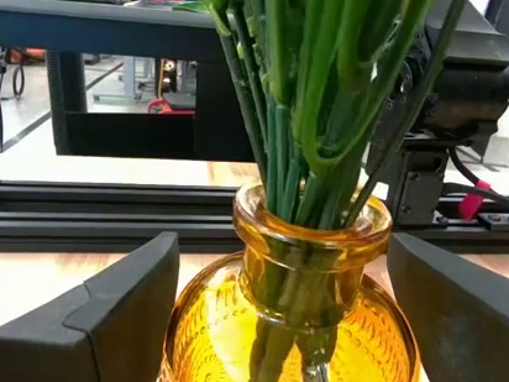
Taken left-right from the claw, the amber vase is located 1.6cm left.
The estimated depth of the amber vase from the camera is 8.8cm.
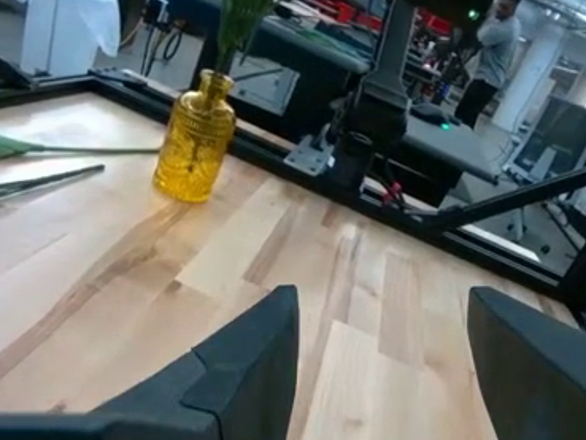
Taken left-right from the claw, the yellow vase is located 14.6cm left.
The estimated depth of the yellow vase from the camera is 50.1cm.
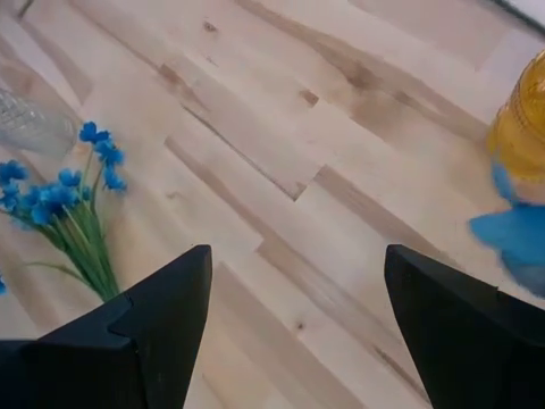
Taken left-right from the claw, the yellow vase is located 13.6cm right.
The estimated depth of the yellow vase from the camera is 21.2cm.
